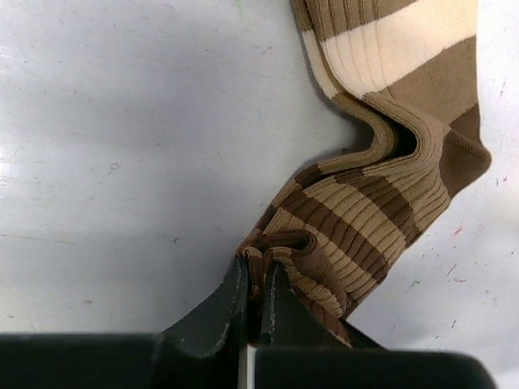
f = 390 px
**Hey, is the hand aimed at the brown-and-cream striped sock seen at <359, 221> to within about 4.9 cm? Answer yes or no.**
yes

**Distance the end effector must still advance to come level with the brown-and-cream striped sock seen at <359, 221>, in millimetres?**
15 mm more.

